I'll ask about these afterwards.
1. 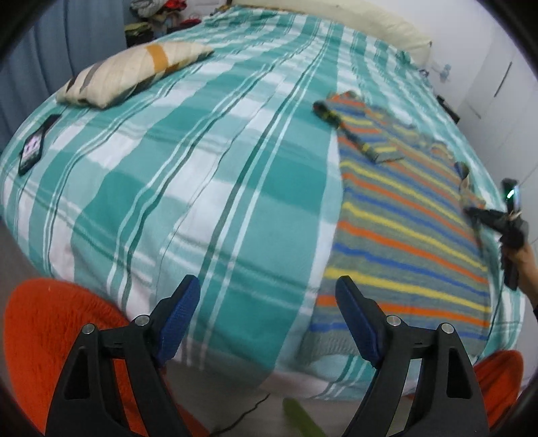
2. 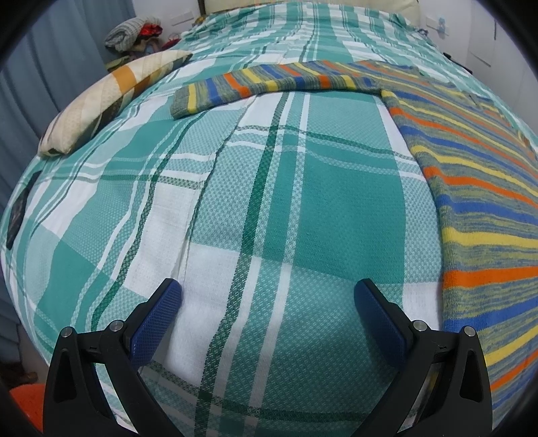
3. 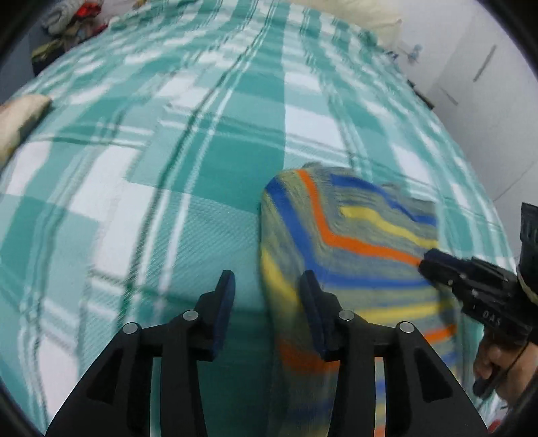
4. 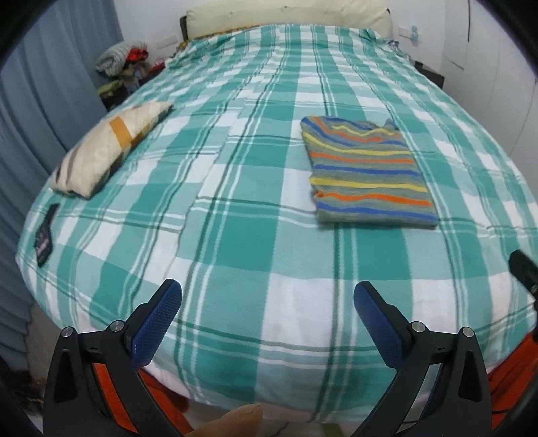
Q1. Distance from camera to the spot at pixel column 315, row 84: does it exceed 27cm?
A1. yes

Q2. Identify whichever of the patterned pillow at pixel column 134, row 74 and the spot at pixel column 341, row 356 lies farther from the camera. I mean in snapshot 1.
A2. the patterned pillow at pixel column 134, row 74

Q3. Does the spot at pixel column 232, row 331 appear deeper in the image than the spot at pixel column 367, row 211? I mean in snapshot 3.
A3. no

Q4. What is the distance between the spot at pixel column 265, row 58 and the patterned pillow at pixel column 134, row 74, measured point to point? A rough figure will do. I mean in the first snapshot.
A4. ~41cm

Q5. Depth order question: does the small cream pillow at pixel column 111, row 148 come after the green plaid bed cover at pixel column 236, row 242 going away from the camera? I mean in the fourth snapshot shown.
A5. yes

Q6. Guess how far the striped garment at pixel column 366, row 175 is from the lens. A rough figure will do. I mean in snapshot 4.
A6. ~27cm

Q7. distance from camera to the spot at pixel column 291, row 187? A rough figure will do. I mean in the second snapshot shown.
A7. ~12cm

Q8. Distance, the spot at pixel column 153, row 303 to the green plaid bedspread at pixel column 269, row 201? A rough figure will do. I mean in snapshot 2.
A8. ~8cm

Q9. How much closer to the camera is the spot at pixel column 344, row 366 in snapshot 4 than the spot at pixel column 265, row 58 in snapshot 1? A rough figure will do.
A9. 34cm

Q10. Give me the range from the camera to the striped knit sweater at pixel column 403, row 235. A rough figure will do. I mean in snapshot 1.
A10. ~23cm

